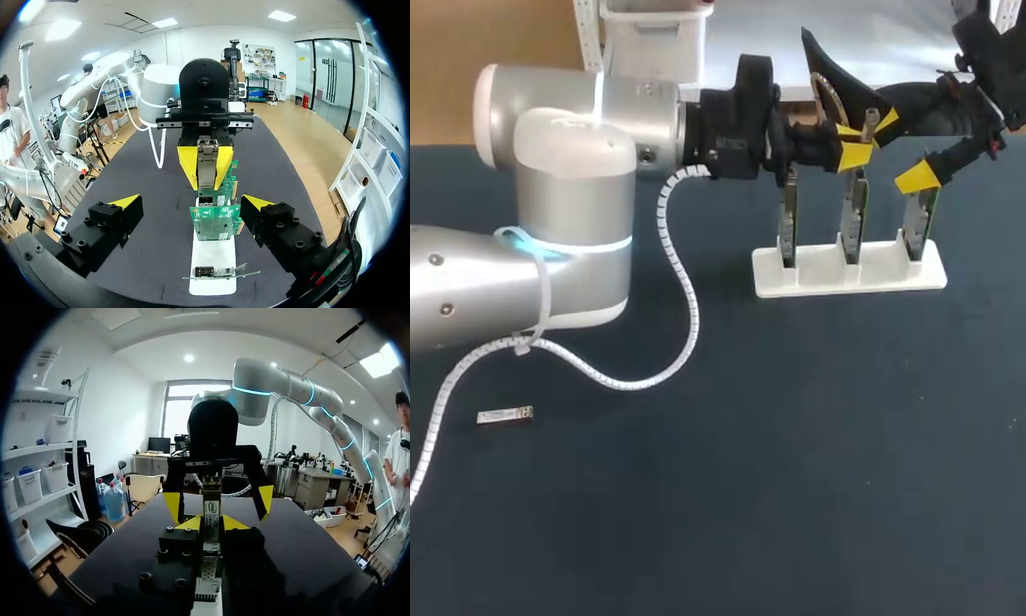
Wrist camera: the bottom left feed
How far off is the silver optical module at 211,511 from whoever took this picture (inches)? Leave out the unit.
4
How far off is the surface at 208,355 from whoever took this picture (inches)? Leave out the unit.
70
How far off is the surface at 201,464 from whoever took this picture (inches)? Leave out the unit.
7
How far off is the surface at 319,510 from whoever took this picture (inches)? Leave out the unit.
57
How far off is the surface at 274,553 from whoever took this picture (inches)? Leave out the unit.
10
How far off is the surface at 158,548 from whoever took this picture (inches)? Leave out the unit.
11
